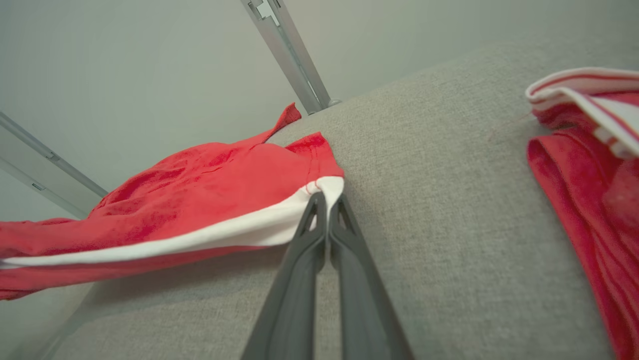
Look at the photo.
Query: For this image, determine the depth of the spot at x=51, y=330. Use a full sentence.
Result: In this image, the depth of the spot at x=51, y=330 is roughly 0.229 m.
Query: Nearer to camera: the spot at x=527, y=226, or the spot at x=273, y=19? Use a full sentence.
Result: Of the two, the spot at x=527, y=226 and the spot at x=273, y=19, the one nearest the camera is the spot at x=527, y=226.
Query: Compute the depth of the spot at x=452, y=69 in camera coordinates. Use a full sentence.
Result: The spot at x=452, y=69 lies at roughly 0.238 m from the camera.
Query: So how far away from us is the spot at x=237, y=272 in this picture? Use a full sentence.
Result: From the lens, the spot at x=237, y=272 is about 0.164 m away.
